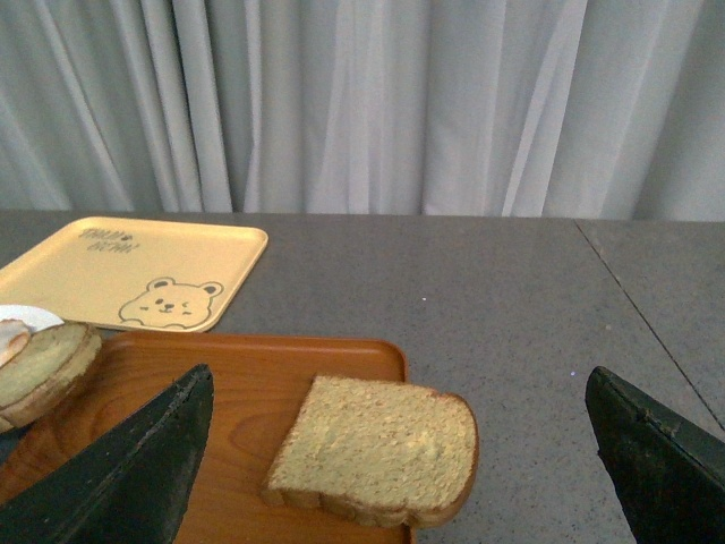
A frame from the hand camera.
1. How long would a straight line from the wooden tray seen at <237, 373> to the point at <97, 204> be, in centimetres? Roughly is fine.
49 cm
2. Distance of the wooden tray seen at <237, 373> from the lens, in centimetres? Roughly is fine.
42 cm
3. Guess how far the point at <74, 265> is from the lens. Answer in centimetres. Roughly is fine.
58 cm
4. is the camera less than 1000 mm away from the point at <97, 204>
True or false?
true
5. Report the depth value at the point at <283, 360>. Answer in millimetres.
436 mm
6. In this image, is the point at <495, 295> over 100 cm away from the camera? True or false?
false
